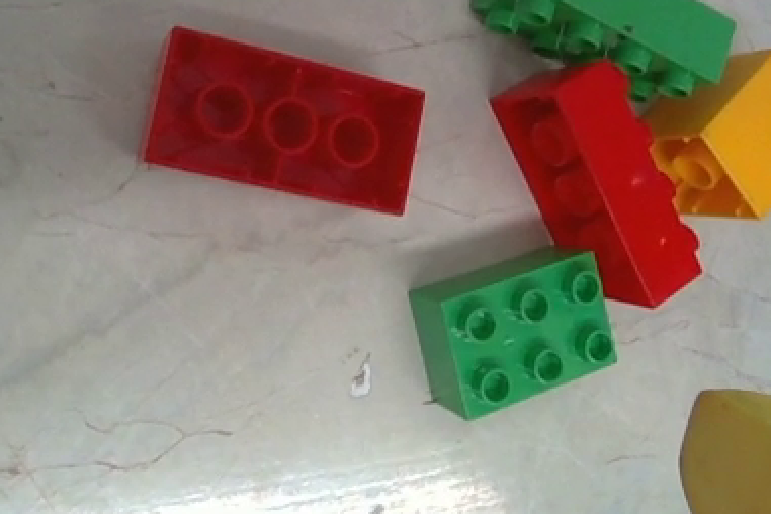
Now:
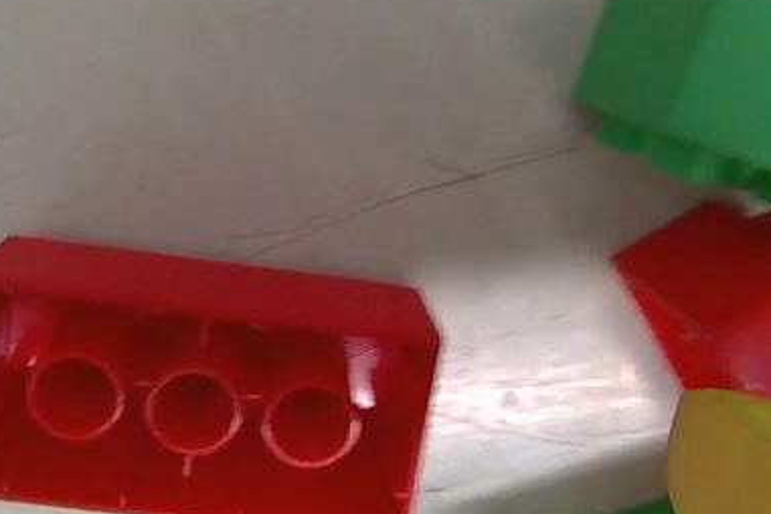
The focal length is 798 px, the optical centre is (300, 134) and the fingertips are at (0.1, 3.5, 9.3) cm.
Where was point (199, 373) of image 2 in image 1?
[295, 102]
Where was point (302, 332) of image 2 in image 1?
[351, 87]
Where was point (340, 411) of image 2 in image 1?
[371, 134]
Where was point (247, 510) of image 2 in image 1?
[318, 188]
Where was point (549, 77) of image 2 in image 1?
out of view
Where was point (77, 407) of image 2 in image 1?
[221, 120]
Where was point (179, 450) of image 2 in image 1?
[280, 149]
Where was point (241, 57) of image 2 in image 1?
out of view
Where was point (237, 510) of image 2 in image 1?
[313, 187]
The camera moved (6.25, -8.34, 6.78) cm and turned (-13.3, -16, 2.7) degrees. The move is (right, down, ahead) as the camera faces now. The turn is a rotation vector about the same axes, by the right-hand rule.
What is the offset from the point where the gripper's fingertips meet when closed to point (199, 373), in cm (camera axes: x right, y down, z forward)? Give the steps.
Match in image 1: (295, 102)
Lens distortion: small
Without the rotation = (295, 102) rotated by (13.3, 16, -2.7) degrees = (522, -100)
Parallax in y = -100 - 373 = -473 px
Pixels from centre = -100 - 134 = -234 px
Depth = (focal length * move down - pixels from centre * move ahead) / parallax = (798 * (-8.34) - (-234) * 6.78) / (-473) = (-6655.32 - (-1586.52)) / (-473) = -5068.8 / (-473) = 10.7 cm
Right of the camera = (x - centre x) * depth / focal length = (199 - 300) * 10.7 / 798 = -1.4 cm
Down from the camera = (y - centre y) * depth / focal length = (373 - 134) * 10.7 / 798 = 3.2 cm
From the fingertips = (right, down, depth) - fingertips = (-1.4, 3.2, 10.7) - (0.1, 3.5, 9.3) = (-1.5, -0.3, 1.4) cm
Between the fingers? maybe
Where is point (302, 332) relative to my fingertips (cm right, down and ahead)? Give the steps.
Match in image 1: (351, 87)
Lens distortion: small
Without the rotation = (351, 87) rotated by (13.3, 16, -2.7) degrees = (586, -123)
Parallax in y = -123 - 332 = -455 px
Pixels from centre = -123 - 134 = -257 px
Depth = (focal length * move down - pixels from centre * move ahead) / parallax = (798 * (-8.34) - (-257) * 6.78) / (-455) = (-6655.32 - (-1742.46)) / (-455) = -4912.86 / (-455) = 10.8 cm
Right of the camera = (x - centre x) * depth / focal length = (302 - 300) * 10.8 / 798 = 0.0 cm
Down from the camera = (y - centre y) * depth / focal length = (332 - 134) * 10.8 / 798 = 2.7 cm
From the fingertips = (right, down, depth) - fingertips = (0.0, 2.7, 10.8) - (0.1, 3.5, 9.3) = (-0.1, -0.8, 1.5) cm
Between the fingers? no
